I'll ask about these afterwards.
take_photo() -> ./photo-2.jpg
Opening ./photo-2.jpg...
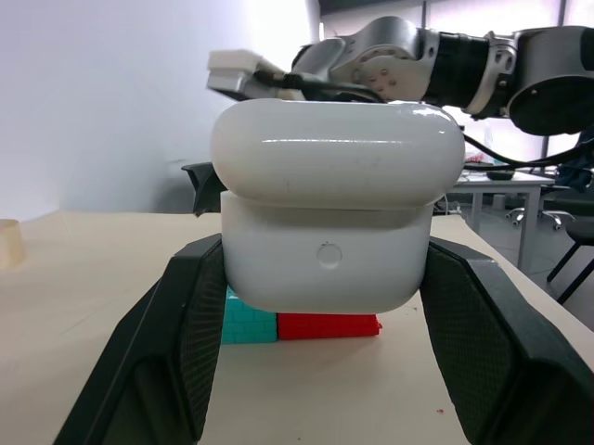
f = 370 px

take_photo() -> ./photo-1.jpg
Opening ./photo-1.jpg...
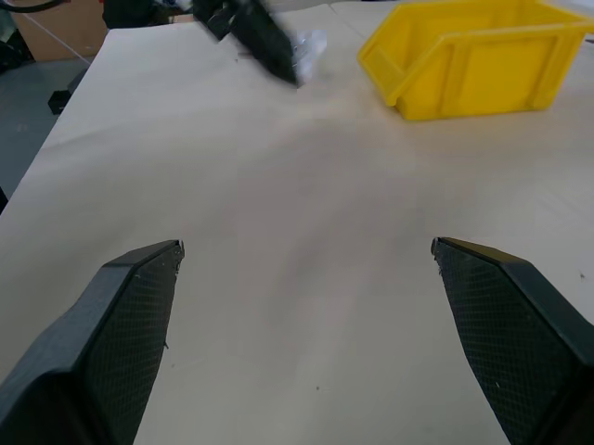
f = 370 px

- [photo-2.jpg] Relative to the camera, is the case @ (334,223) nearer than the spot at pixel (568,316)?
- Yep.
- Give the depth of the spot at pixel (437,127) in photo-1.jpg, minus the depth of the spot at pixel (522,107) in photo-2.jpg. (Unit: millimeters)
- 67mm.
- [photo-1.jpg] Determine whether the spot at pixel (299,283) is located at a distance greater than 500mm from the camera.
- Nope.
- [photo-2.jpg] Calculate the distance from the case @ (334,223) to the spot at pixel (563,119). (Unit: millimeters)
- 285mm.
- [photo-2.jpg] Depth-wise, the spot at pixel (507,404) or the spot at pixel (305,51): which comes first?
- The spot at pixel (507,404).
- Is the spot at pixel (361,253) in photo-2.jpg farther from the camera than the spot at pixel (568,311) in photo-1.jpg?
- Yep.
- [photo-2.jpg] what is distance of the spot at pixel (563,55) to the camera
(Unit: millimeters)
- 251mm.
